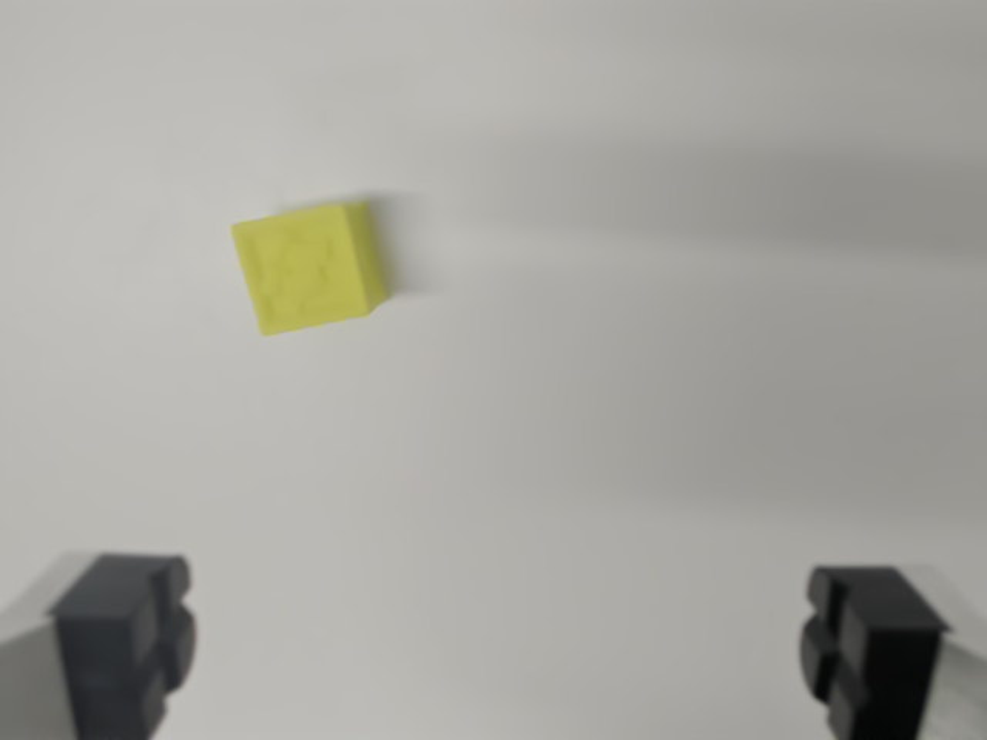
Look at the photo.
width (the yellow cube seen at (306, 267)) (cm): 7
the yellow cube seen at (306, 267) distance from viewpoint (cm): 37
